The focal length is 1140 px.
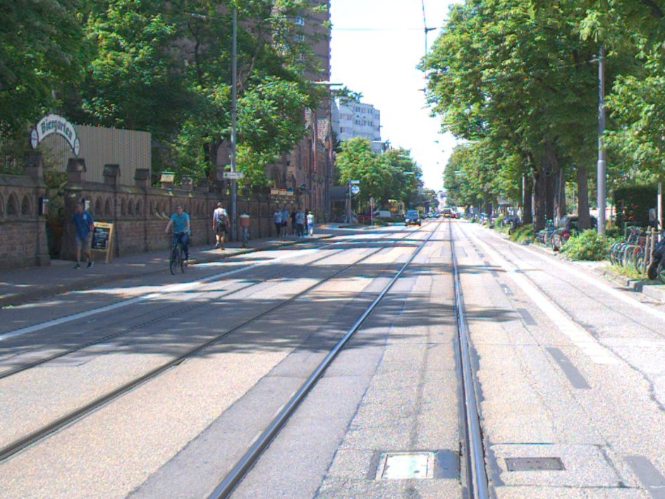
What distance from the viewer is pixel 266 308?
19498 mm

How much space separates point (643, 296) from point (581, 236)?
54.1 ft

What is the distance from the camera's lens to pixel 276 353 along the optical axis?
510 inches

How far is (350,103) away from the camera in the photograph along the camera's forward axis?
6523 cm

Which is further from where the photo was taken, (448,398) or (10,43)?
(10,43)

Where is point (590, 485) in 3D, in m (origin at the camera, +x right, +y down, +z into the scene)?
(1.47, 1.29, 6.43)

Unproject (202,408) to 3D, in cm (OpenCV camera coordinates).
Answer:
(-102, 119, 923)

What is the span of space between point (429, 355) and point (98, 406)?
4.03 m

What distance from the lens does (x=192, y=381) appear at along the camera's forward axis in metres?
10.8

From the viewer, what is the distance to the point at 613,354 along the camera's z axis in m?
12.8

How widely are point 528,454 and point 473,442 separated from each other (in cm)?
77

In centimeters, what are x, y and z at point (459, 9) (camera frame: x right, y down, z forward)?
(476, -859, 4235)

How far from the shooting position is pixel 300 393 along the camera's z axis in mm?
10212

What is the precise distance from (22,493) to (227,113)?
193 feet

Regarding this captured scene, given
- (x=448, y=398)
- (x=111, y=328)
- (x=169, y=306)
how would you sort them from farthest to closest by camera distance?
(x=169, y=306)
(x=111, y=328)
(x=448, y=398)

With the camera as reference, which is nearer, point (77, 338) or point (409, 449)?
point (409, 449)

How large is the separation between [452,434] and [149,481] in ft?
7.22

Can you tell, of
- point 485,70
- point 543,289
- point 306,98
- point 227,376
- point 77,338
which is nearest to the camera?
point 227,376

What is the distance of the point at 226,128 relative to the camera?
6271 centimetres

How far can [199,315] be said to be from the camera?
1809 cm

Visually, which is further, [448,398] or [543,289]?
[543,289]

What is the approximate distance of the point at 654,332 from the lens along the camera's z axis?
1530 cm

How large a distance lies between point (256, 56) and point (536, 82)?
26417 mm
